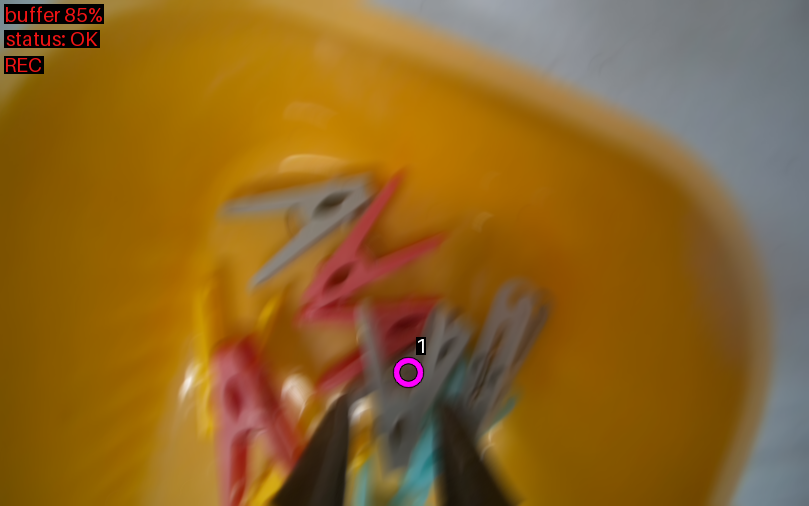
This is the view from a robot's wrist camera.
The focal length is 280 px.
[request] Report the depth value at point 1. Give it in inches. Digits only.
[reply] 4.0
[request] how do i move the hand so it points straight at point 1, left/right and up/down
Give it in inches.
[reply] right by 0.2; up by 0.3
